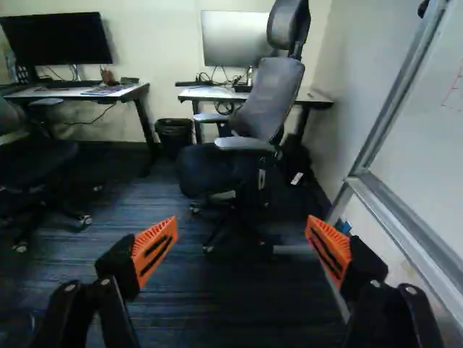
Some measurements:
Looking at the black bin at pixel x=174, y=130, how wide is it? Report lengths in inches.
12.3 inches
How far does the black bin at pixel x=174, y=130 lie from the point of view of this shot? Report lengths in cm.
173.7 centimetres
